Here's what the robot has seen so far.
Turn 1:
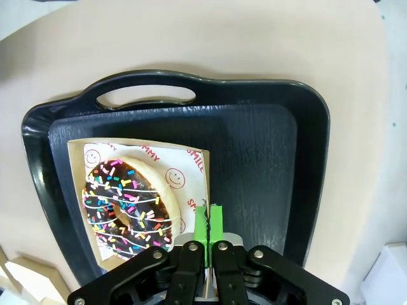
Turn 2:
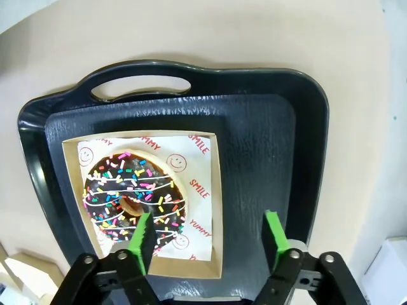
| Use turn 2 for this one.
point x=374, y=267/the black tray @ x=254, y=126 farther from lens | Point x=374, y=267 |
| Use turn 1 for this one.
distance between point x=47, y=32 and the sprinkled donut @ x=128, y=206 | 19.7 cm |
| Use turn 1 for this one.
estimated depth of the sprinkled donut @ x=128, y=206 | 16.4 cm |
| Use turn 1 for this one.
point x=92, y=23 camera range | 16.8 cm |
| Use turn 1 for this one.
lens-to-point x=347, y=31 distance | 15.0 cm |
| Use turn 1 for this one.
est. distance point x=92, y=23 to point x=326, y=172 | 25.8 cm |
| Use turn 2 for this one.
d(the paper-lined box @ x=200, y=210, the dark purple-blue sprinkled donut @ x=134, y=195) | 5.7 cm |
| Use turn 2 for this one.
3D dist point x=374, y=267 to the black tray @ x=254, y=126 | 186.5 cm |
